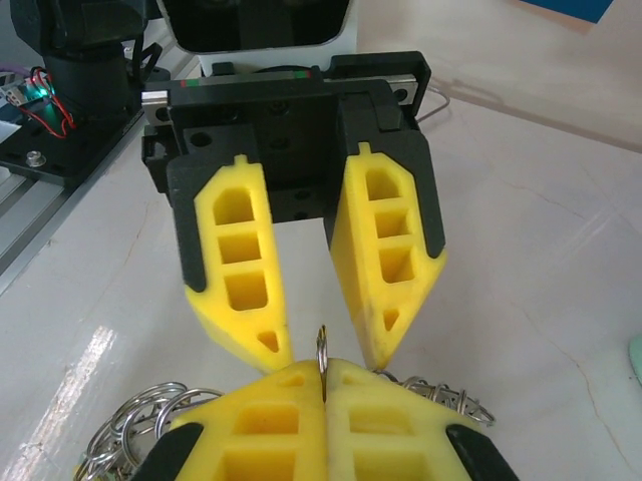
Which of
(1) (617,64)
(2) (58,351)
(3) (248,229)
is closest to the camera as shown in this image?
(3) (248,229)

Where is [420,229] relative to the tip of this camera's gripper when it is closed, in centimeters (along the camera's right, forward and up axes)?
(2.9, 2.2, 3.7)

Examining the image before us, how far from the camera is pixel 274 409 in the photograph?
7.1 centimetres

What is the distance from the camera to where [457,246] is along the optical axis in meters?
0.36

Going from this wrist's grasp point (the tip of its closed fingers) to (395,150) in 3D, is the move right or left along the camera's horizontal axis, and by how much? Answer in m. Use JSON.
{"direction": "right", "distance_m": 0.022}

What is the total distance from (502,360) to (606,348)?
0.11 m

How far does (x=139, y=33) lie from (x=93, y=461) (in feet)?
0.99

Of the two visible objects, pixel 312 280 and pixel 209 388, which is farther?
pixel 312 280

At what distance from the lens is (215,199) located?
0.11m

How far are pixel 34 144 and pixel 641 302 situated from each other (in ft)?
1.83

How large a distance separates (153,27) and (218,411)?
1.785 feet

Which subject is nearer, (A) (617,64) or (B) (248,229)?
(B) (248,229)

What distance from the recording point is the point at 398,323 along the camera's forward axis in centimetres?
11.0

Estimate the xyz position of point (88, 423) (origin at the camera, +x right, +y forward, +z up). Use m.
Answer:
(-0.123, 0.208, -0.098)

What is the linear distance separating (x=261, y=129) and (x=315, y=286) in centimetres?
18.6

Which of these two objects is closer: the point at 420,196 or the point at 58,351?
the point at 420,196

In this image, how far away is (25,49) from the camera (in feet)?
1.37

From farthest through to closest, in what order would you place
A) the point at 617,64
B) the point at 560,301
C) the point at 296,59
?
1. the point at 617,64
2. the point at 560,301
3. the point at 296,59

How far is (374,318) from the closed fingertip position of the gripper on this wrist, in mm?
24

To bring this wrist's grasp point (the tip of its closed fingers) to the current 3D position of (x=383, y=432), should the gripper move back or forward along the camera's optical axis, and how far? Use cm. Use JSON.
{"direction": "back", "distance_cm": 2.1}

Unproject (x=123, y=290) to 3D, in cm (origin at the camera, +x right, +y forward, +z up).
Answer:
(-13.1, 26.3, -3.3)

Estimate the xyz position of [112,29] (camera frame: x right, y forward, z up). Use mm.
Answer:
(-156, 295, 159)

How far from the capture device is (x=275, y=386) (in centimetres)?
7.7

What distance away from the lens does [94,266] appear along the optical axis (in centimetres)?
27.0

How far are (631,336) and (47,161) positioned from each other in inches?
20.02

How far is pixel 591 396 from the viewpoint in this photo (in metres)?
0.29

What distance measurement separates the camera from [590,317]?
13.50 inches
